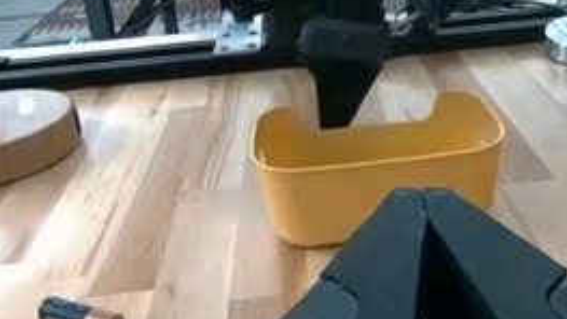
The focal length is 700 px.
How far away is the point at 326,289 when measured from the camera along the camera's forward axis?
2.84 inches

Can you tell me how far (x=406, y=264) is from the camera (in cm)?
7.7

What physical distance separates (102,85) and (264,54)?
17.1 cm

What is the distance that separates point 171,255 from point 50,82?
37.8 cm

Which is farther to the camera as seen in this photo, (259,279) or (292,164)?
(292,164)

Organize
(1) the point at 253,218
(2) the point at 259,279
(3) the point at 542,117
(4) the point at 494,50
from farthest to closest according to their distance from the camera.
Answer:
(4) the point at 494,50 > (3) the point at 542,117 > (1) the point at 253,218 > (2) the point at 259,279

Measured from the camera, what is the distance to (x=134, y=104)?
27.46 inches

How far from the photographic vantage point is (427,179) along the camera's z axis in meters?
0.39

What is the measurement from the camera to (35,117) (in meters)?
0.61

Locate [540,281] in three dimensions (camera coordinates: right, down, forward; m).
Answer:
(0.027, 0.013, 0.072)

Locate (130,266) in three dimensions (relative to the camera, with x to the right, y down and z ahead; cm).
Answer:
(-9.1, 6.4, 44.6)

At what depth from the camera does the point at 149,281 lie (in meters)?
0.43

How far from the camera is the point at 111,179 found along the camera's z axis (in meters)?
0.56

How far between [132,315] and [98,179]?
18.2 centimetres

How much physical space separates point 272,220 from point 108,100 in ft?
1.03

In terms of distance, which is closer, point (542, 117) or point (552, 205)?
point (552, 205)

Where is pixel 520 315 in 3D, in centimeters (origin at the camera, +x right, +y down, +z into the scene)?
(2.3, 1.5, 6.6)

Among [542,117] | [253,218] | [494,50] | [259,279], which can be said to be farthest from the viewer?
[494,50]

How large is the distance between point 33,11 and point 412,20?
3319 millimetres

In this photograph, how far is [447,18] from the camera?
75.3cm

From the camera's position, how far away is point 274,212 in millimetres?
430

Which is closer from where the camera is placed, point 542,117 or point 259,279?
point 259,279

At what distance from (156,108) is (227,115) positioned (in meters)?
0.08
